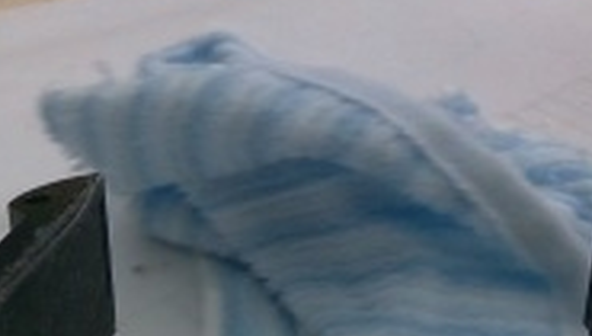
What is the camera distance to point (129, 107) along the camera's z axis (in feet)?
0.684

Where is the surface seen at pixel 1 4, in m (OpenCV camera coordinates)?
(-0.192, -0.106, 0.447)

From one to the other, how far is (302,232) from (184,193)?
0.045 m

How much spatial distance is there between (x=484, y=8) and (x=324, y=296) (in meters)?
0.389

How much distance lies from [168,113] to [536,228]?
4.16 inches

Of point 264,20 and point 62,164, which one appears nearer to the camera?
point 62,164

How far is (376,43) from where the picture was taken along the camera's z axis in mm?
454

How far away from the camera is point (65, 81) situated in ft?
1.163

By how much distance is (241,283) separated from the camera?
9.25 inches

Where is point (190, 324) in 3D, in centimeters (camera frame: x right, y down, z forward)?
(-3.4, 5.1, 22.3)

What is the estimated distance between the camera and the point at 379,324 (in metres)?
0.194

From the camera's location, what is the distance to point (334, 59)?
16.61 inches

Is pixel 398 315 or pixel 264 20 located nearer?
pixel 398 315

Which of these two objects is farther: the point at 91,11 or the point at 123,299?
the point at 91,11

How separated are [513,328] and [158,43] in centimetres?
29.4

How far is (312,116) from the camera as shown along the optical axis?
18.1cm

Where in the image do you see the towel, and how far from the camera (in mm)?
(372,235), 198 mm

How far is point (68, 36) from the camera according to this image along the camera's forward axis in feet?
1.330
